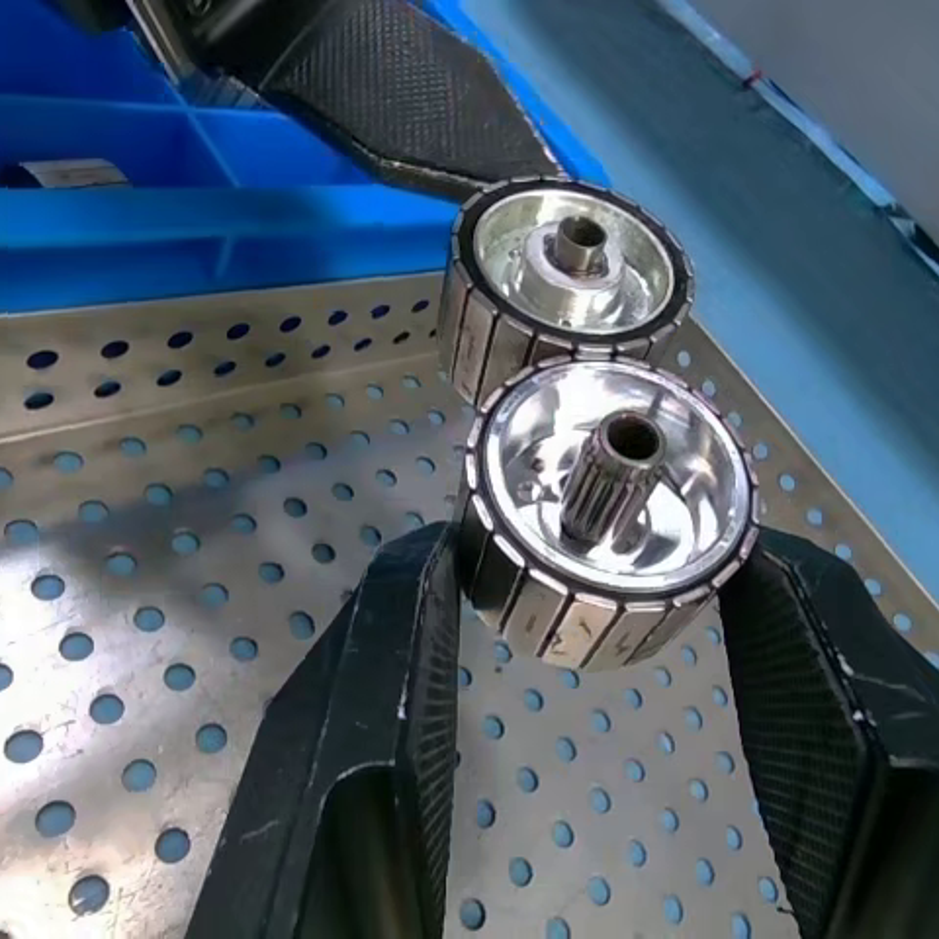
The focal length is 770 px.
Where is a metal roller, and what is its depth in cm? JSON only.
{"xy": [562, 268], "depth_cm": 10.6}
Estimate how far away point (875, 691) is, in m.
0.06
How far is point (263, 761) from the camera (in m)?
0.06
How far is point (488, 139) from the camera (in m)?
0.13
